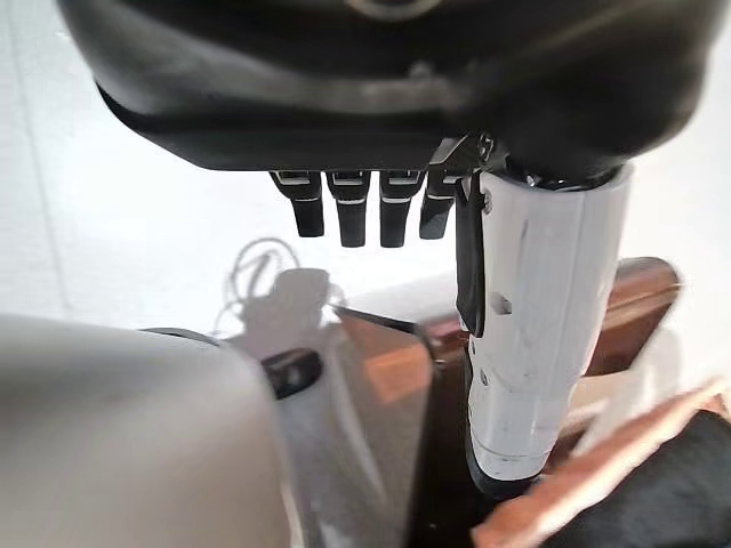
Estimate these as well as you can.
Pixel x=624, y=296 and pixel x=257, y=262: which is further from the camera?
pixel x=257, y=262
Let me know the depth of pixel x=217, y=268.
55.8 cm
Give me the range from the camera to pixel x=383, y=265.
63.8 cm
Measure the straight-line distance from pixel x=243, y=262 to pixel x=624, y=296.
48.9 cm
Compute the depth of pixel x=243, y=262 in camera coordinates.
57.1 cm
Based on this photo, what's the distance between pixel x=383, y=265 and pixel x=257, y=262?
20.6 cm
